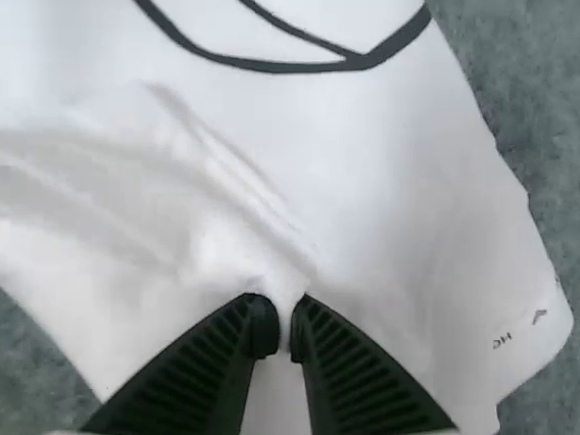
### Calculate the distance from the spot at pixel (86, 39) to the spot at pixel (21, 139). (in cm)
About 2.9 cm apart.

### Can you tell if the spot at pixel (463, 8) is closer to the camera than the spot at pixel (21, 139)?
Nope

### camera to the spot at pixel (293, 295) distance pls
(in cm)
I'd say 13.0 cm.

